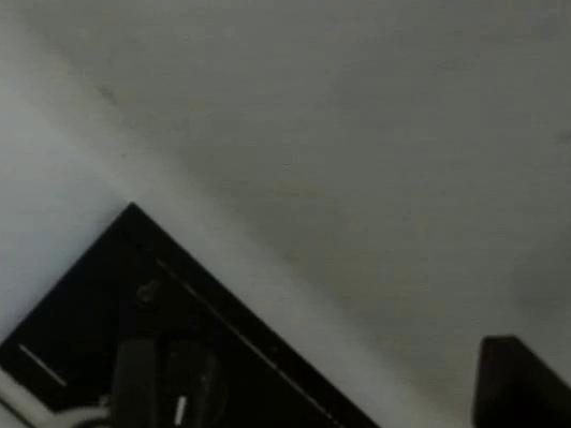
How far is the surface at column 111, row 217 from me, looking through this camera? (Unit: metres) Answer in JSON.
Answer:
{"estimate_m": 0.187}
How far off is the surface at column 111, row 217 from the surface at column 303, row 245? (Unit: metres) Answer in JSON.
Answer:
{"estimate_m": 0.046}
the depth at the surface at column 287, row 270? (Unit: metres) Answer in JSON.
Answer:
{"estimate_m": 0.193}
Based on this photo, what's the distance between the surface at column 15, row 261 and the surface at column 288, row 333? (Unit: metres) Answer in JSON.
Answer:
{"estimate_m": 0.068}
is the surface at column 527, row 282 nearer to camera compared to the surface at column 288, row 333
Answer in JSON.
Answer:
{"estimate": true}
Give the depth of the surface at column 225, row 162 relative to the camera. (Unit: metres) Answer in JSON.
Answer:
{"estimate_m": 0.182}
I'd like the distance from the camera to the surface at column 303, row 245. (Unit: metres) Answer in JSON.
Answer:
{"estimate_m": 0.187}
